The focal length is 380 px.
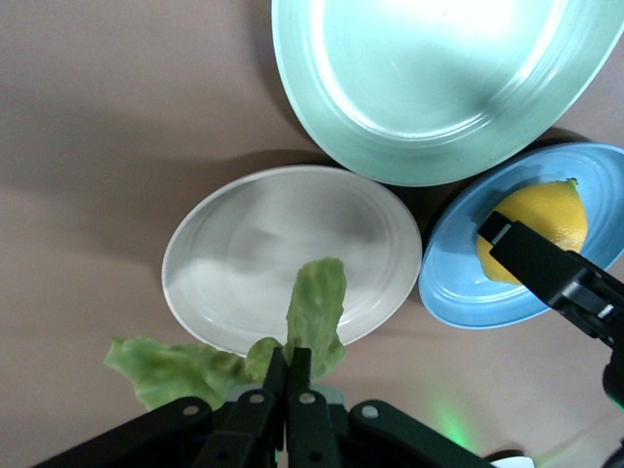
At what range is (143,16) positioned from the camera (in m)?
0.19

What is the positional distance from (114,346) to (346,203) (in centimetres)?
16.8

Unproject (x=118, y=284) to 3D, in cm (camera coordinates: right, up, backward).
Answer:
(-15.3, -3.6, -29.2)

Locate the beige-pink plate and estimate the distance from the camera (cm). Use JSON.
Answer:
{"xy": [263, 245], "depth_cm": 28.3}

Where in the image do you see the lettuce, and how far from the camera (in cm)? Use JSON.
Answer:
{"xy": [317, 303], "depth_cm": 16.5}

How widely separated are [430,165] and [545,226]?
9.7cm

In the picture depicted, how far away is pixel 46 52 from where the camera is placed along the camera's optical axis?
192 millimetres

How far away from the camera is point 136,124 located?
0.726 feet

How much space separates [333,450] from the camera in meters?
0.09

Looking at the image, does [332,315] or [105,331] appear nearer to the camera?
[332,315]

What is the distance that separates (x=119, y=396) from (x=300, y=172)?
31.1 cm

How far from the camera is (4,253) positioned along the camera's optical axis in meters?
0.26

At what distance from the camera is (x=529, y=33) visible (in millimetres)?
223

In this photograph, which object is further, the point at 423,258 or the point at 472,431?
the point at 472,431

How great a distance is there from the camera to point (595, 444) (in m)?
0.74

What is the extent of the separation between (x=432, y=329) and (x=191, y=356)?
0.30 meters

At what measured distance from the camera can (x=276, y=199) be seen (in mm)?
257

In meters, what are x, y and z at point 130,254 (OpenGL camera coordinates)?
(-0.136, -0.012, -0.277)
